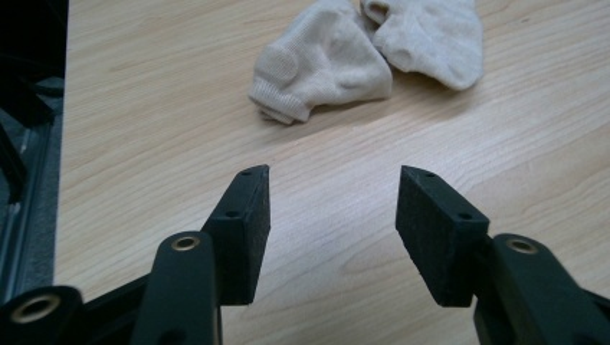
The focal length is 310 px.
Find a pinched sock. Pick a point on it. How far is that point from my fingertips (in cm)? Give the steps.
Where the fingertips would meet: at (331, 193), depth ≈ 11.4 cm
Pinched sock: at (321, 66), depth ≈ 18.6 cm
Forward = object depth - fingertip depth = 18.6 - 11.4 = 7.2 cm
Right of the fingertips ≈ 0.0 cm
Down from the fingertips ≈ -7.1 cm
Distance = sqrt(forward^2 + right^2 + down^2) = sqrt(7.2^2 + 0.0^2 + (-7.1)^2) = 10.1 cm
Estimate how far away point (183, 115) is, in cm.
21.5
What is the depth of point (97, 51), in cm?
27.2
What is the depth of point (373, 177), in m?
0.171
